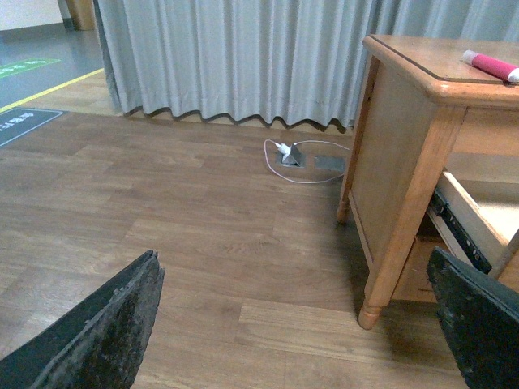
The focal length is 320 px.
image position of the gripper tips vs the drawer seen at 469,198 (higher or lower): lower
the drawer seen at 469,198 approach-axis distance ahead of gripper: 0.270 m
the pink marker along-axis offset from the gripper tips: 0.317 m
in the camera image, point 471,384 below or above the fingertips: below
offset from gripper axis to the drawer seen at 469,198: 0.254 m to the right / 0.134 m down
